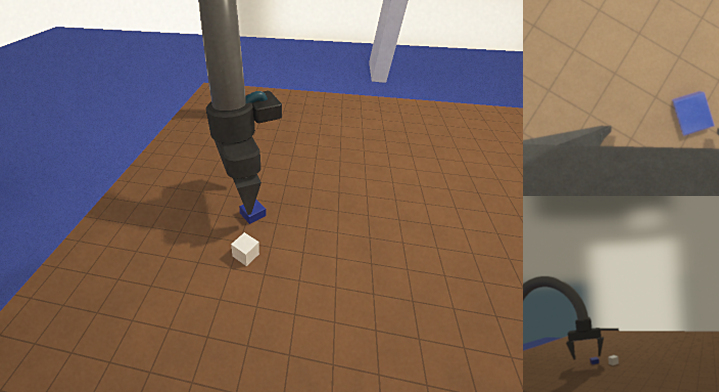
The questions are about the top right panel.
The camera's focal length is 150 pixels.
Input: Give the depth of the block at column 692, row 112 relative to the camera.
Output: The camera is 0.143 m from the block at column 692, row 112.
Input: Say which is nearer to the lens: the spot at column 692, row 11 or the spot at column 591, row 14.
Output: That's the spot at column 692, row 11.
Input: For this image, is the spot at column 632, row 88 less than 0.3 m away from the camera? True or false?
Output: true
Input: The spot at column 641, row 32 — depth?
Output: Somewhere near 0.168 m.
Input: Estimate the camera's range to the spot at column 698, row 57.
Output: Somewhere near 0.154 m.
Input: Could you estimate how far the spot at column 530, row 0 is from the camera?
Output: 0.197 m or so.
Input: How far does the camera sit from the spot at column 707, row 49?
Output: It's about 0.150 m away.
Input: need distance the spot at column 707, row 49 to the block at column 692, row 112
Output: Roughly 0.075 m.
